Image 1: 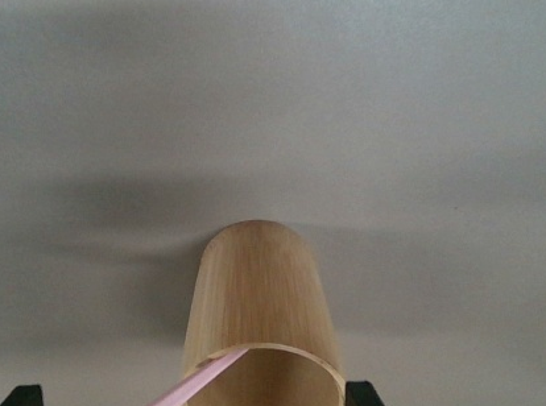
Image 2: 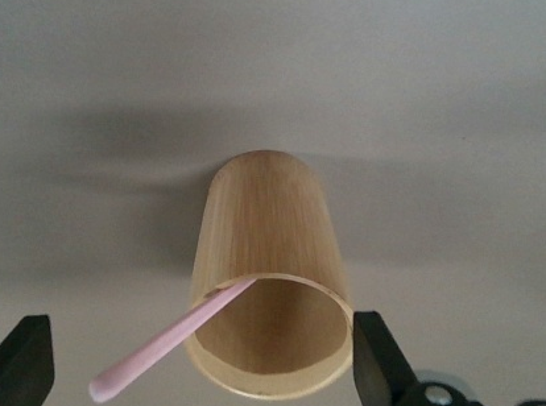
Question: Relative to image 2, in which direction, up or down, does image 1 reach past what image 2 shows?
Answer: up

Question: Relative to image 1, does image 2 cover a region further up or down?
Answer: down

